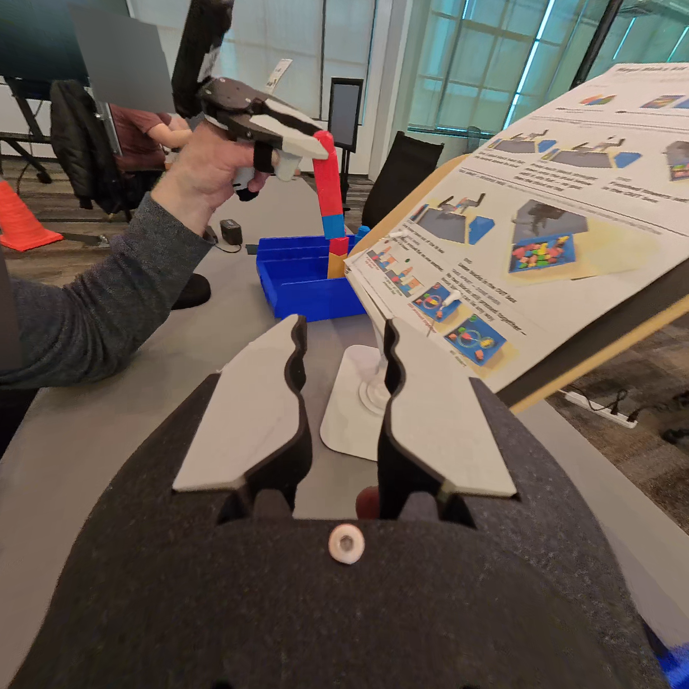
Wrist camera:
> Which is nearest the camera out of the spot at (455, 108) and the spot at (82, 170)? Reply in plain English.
I'd say the spot at (82, 170).
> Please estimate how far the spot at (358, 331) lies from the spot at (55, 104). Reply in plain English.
Roughly 2.30 m.
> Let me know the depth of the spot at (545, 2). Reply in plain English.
Approximately 4.26 m.
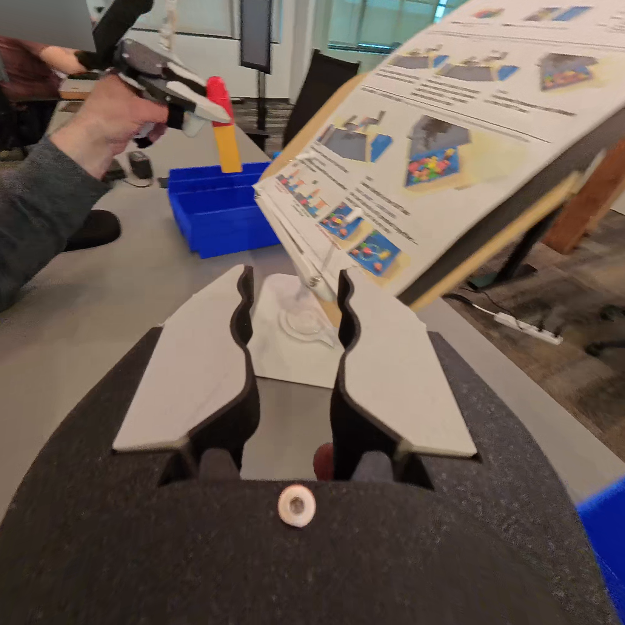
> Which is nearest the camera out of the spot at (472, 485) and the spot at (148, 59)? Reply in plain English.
I'd say the spot at (472, 485).
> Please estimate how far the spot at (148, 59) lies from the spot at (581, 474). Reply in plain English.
Roughly 0.74 m.
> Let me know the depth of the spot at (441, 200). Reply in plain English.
Approximately 0.27 m.
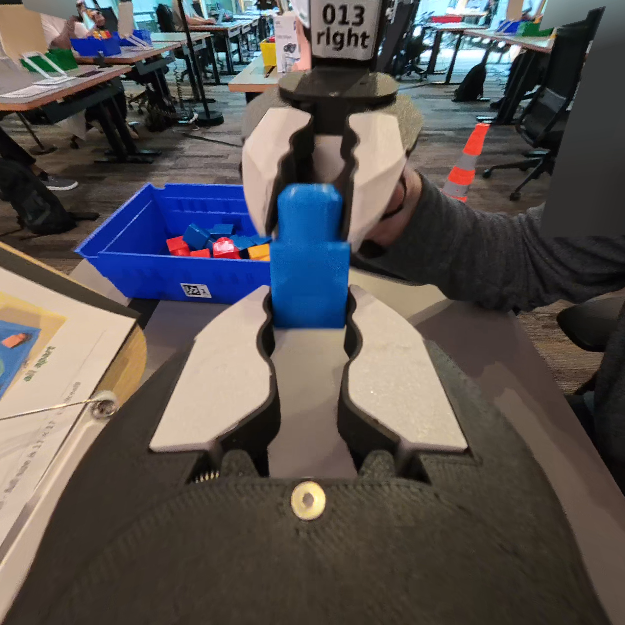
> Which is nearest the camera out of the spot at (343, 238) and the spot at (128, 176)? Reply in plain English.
I'd say the spot at (343, 238).
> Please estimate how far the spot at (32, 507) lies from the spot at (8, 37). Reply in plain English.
Roughly 2.66 m.
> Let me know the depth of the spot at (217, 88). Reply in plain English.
Approximately 4.74 m.
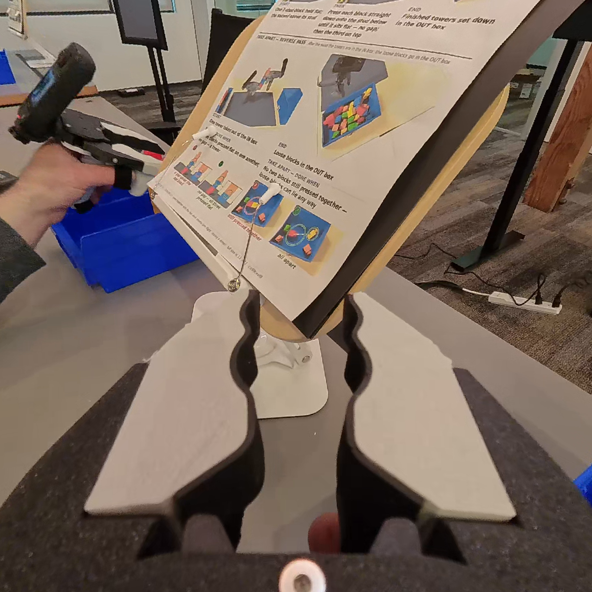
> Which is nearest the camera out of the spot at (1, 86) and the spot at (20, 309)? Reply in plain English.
I'd say the spot at (20, 309).
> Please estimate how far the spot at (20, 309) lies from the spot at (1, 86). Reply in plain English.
Roughly 1.73 m.
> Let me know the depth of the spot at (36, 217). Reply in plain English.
Approximately 0.47 m.
